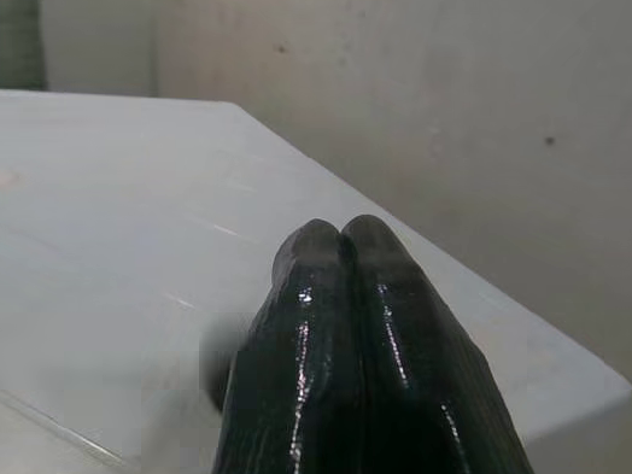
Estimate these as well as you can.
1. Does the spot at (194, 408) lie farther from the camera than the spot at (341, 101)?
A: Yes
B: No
B
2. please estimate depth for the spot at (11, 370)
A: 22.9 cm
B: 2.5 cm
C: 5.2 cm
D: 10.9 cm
A
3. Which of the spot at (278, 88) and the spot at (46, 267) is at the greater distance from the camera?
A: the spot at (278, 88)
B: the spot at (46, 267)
A
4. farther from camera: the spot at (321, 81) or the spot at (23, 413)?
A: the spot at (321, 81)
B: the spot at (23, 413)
A
